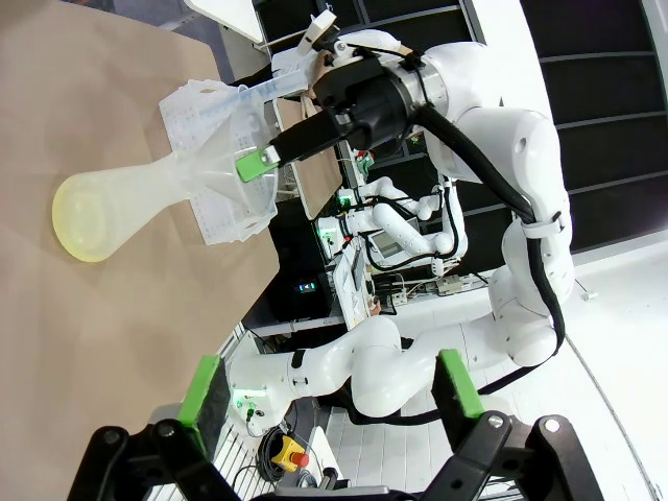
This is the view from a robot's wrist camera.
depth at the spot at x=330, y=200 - 95 in
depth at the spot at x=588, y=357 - 112 in
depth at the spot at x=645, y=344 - 103 in
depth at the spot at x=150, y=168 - 12 in
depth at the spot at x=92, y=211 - 13 in
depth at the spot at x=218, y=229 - 24 in
